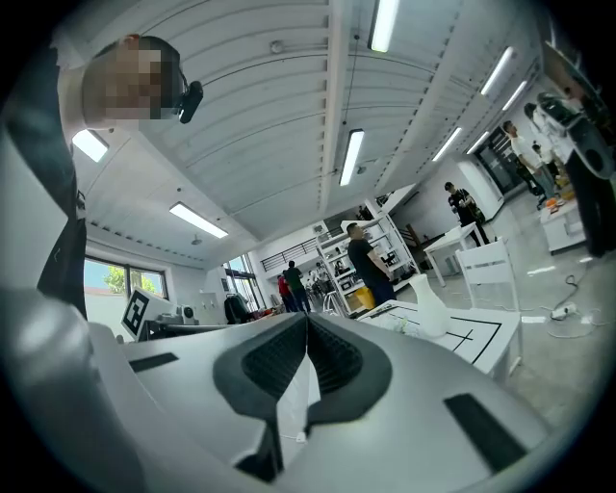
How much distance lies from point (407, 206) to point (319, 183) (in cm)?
438.3

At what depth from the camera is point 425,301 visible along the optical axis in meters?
0.353

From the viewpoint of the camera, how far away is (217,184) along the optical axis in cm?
180.2

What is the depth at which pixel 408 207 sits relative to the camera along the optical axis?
16.757ft

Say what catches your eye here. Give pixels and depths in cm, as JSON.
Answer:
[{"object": "vase", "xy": [430, 305], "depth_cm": 34.0}]

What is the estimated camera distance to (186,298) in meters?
2.337

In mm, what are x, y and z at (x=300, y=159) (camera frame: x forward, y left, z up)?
(2109, 138, 1311)

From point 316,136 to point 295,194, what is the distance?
1295 mm

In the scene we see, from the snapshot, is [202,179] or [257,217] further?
[257,217]

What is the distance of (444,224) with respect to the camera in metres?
3.918

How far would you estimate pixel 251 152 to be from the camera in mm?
1636

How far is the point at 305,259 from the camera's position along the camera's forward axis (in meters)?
4.734

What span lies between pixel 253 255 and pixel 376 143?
489.5 centimetres

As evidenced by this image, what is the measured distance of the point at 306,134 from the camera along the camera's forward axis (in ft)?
5.636

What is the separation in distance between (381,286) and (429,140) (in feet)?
12.659

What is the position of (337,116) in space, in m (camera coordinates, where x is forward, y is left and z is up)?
(1.438, -0.341, 1.538)

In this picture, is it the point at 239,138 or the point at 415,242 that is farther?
the point at 415,242

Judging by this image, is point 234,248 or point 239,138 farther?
point 234,248
